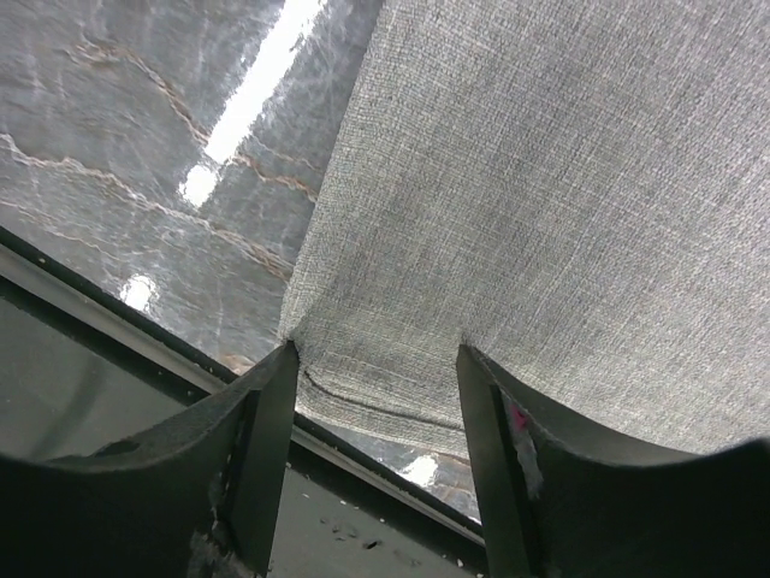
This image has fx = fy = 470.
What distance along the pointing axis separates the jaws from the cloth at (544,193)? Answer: 0.9 inches
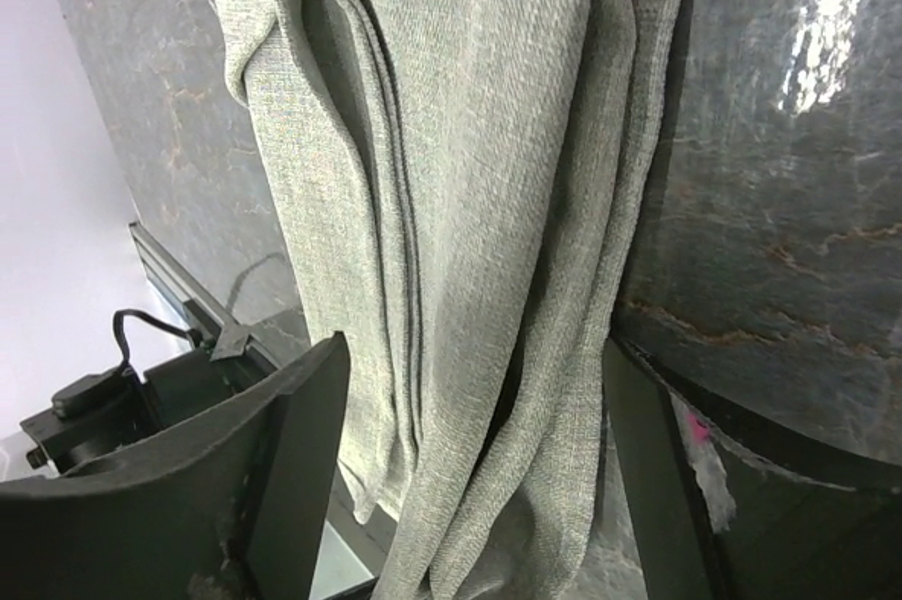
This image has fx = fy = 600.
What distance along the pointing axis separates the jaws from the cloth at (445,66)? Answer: 2.2 inches
